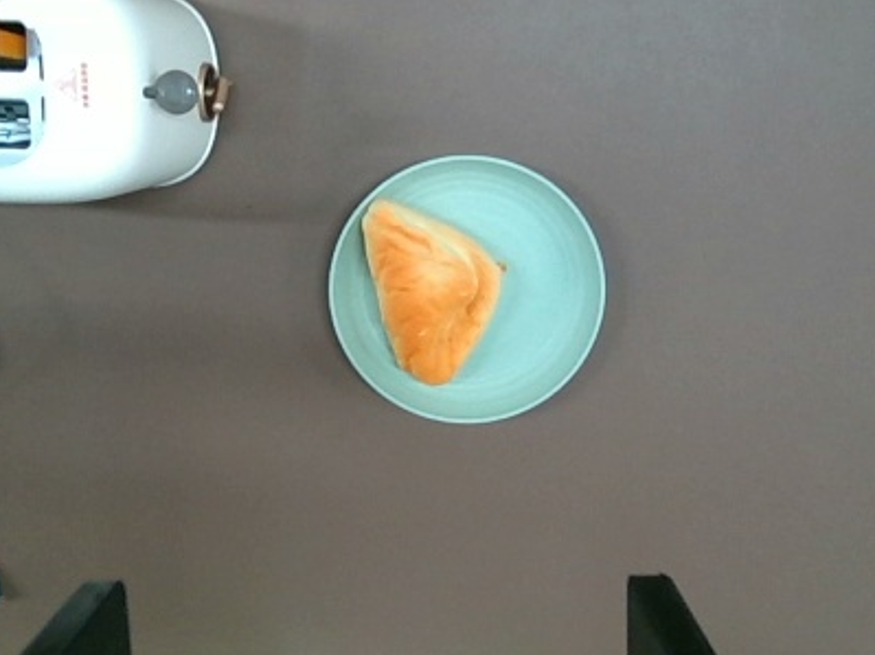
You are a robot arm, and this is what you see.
1. When sorting by increasing size, is it an error if the pale green plate at column 544, row 327 comes later than the triangular pastry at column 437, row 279?
No
2. Claim one: the triangular pastry is longer than the pale green plate at column 544, row 327. Claim two: the triangular pastry is shorter than the pale green plate at column 544, row 327. Which one can be rejected, claim one or claim two?
Claim one
